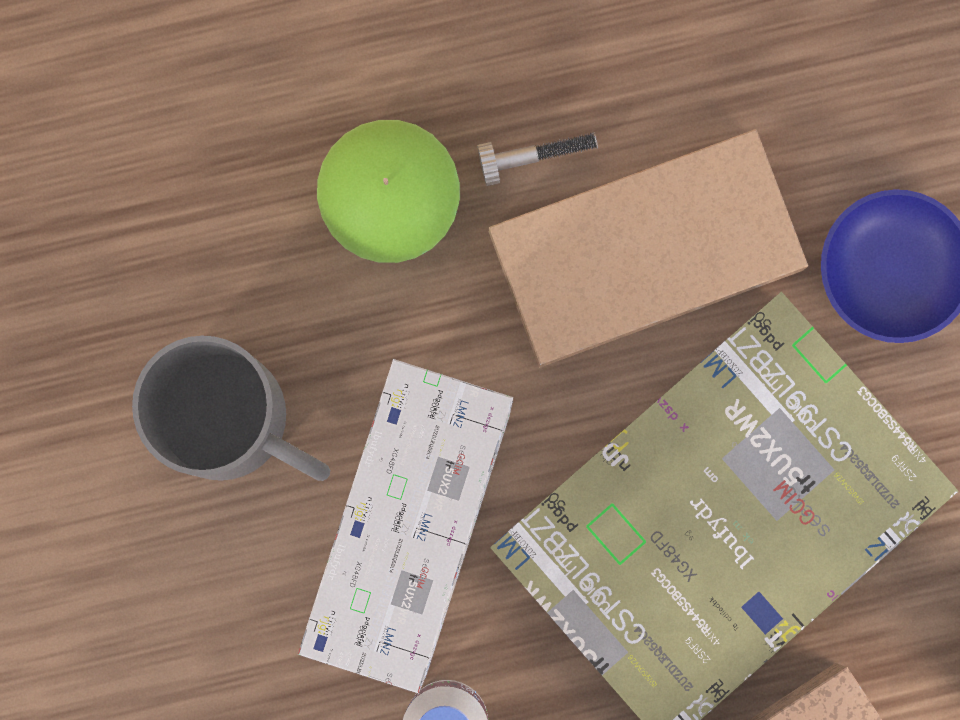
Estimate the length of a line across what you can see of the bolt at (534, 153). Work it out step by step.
Real span ~ 6.7 cm
Edges: (481, 165), (596, 140)
Span in pixels = sqrt((596 - 481)**2 + (165 - 140)**2) = 118 px
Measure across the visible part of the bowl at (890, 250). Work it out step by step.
Real span ~ 8.5 cm
Edges: (890, 190), (890, 341)
Span in pixels = 341 - 190 = 151 px
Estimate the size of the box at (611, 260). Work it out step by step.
Real span ~ 15.9 cm
Edges: (513, 297), (782, 198)
Span in pixels = sqrt((782 - 513)**2 + (297 - 198)**2) = 287 px
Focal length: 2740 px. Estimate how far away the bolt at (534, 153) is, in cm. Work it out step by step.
Depth = focal length * real span / span in pixels = 2740 * 6.7 / 118 = 155.6 cm
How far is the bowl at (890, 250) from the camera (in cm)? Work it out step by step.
Depth = focal length * real span / span in pixels = 2740 * 8.5 / 151 = 154.2 cm
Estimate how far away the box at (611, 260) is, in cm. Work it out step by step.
Depth = focal length * real span / span in pixels = 2740 * 15.9 / 287 = 151.8 cm
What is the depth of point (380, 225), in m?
1.483
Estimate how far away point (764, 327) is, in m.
1.521
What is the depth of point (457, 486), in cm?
134.3
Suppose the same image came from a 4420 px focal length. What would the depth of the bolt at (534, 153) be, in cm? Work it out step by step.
Depth = focal length * real span / span in pixels = 4420 * 6.7 / 118 = 251.0 cm
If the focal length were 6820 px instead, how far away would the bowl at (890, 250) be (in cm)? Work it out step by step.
Depth = focal length * real span / span in pixels = 6820 * 8.5 / 151 = 383.9 cm
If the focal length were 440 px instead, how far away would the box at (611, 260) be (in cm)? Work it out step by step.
Depth = focal length * real span / span in pixels = 440 * 15.9 / 287 = 24.4 cm
